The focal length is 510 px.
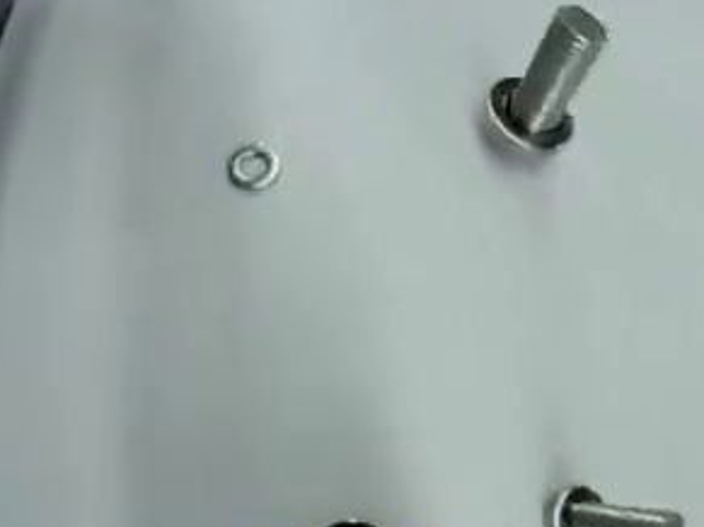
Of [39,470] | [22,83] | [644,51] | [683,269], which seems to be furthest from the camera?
[644,51]

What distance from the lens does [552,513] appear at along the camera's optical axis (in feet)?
0.48

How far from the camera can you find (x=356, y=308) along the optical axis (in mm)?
169

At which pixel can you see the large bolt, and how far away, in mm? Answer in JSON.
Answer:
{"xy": [552, 76], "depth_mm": 154}

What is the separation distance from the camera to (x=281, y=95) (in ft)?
0.66

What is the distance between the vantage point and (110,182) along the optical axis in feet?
0.60

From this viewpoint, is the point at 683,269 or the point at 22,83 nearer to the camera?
the point at 683,269

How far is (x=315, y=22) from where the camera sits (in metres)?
0.22

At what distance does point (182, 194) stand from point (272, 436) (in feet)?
0.31

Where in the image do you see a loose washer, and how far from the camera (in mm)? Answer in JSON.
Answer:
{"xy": [255, 165], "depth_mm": 188}

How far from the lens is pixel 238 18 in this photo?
0.22 m

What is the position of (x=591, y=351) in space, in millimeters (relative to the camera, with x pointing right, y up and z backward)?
(85, -29, -167)

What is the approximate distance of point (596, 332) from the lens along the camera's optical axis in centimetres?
16.9

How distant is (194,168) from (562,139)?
13.9 cm

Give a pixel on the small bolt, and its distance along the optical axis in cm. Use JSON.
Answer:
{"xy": [618, 518], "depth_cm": 11.5}

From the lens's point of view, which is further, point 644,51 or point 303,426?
point 644,51

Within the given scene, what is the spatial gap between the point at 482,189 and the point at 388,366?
0.08 metres

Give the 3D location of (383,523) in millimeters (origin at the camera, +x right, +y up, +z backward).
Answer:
(10, -80, -144)

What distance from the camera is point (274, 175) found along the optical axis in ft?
0.61

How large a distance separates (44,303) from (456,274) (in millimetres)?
150
